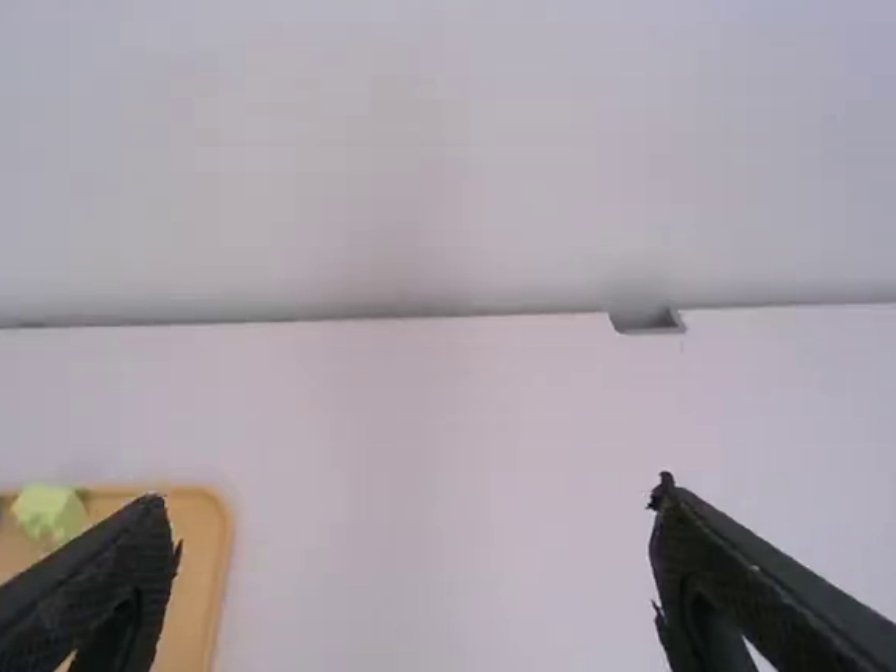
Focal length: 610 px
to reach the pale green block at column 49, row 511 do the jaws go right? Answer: no
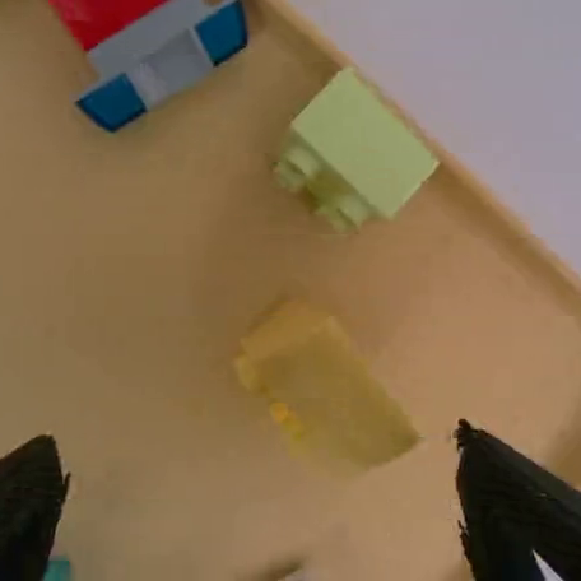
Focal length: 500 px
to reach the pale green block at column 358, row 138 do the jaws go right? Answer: yes
